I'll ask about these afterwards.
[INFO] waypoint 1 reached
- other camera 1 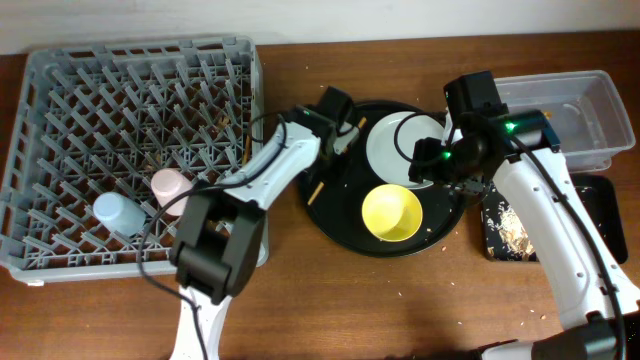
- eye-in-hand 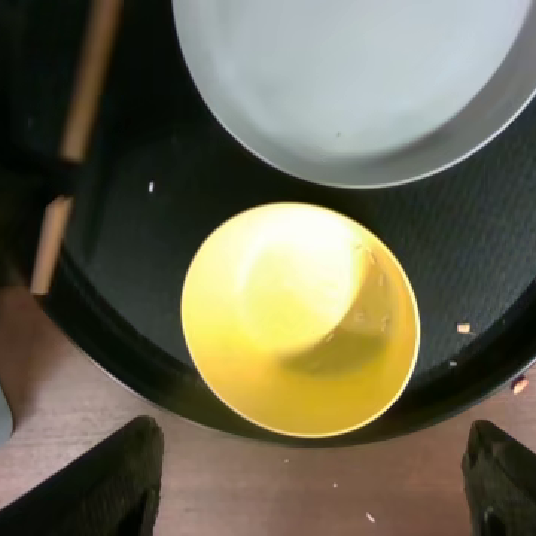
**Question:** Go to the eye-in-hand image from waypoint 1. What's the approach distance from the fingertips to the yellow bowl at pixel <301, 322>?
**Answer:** 174 millimetres

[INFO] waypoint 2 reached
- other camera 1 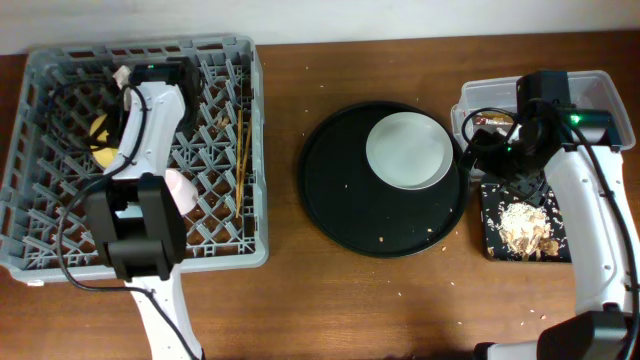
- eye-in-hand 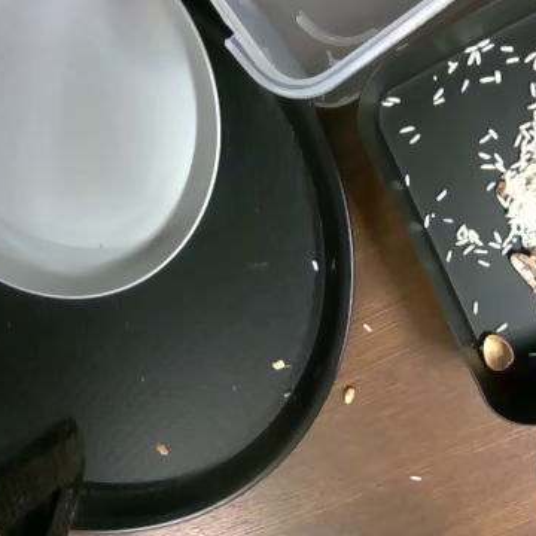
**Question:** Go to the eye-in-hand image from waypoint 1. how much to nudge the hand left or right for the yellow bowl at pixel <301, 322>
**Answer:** Left by 6 millimetres

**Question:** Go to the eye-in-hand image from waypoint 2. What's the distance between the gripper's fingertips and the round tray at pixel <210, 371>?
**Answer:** 212 millimetres

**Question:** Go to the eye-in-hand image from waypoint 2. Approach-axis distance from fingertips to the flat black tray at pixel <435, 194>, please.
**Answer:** 172 millimetres

